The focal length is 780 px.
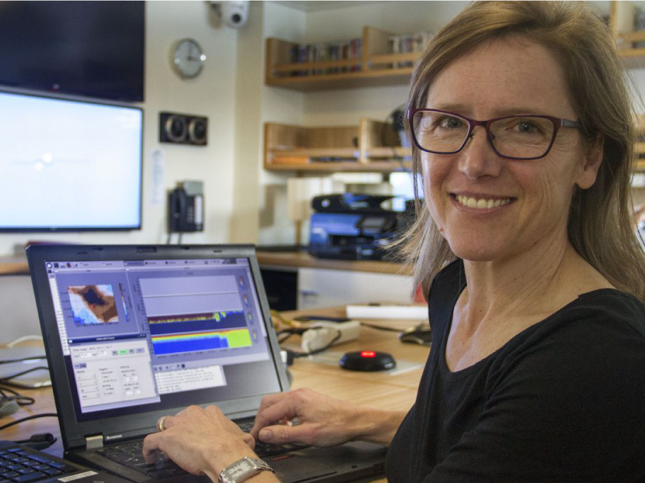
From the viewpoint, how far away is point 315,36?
212 inches

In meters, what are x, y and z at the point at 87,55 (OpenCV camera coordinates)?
(-1.29, -1.02, 4.28)

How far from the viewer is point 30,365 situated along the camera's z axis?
168 centimetres

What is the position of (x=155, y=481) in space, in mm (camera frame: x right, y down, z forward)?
(-213, 307, 995)

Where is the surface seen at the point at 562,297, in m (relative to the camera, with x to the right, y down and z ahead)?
(0.29, 0.07, 0.95)

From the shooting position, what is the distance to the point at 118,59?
441 cm

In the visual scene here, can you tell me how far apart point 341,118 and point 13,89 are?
219 centimetres

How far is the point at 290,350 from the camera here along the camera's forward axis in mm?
1970

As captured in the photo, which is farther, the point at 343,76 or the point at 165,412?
the point at 343,76

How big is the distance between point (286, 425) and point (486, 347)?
0.39 meters

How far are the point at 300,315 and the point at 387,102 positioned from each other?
2908 millimetres

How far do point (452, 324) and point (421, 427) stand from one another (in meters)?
0.19

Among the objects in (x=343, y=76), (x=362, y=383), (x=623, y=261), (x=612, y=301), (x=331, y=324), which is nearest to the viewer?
(x=612, y=301)

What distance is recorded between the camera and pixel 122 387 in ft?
3.84

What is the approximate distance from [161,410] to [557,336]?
0.63 metres

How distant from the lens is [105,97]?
436cm

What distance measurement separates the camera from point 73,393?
1.11 meters

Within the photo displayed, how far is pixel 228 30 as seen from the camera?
5156mm

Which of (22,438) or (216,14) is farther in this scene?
(216,14)

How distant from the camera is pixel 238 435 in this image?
1052mm

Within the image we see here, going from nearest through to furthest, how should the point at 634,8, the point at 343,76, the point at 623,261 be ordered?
the point at 623,261
the point at 634,8
the point at 343,76

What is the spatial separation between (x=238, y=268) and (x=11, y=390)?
20.2 inches

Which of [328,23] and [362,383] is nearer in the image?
[362,383]
